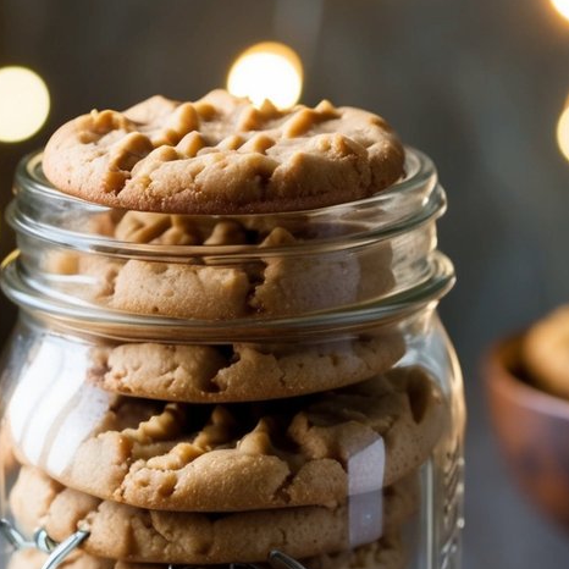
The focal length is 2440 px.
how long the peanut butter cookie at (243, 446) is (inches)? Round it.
I'd guess 3 inches.
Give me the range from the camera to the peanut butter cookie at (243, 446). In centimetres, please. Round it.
49 centimetres from the camera.
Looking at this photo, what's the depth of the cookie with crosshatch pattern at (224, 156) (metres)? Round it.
0.48 metres or so.
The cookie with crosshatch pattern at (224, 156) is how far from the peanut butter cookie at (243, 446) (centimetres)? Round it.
Approximately 6 centimetres.
